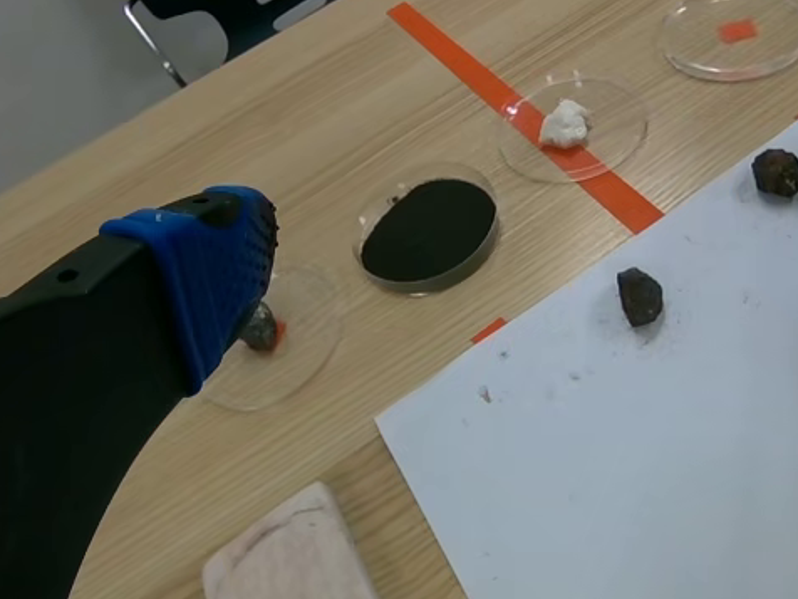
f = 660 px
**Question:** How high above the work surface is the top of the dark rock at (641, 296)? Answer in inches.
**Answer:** Its top is 0.9 inches up.

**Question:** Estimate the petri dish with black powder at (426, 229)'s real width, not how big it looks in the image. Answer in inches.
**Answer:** Close to 3.4 inches.

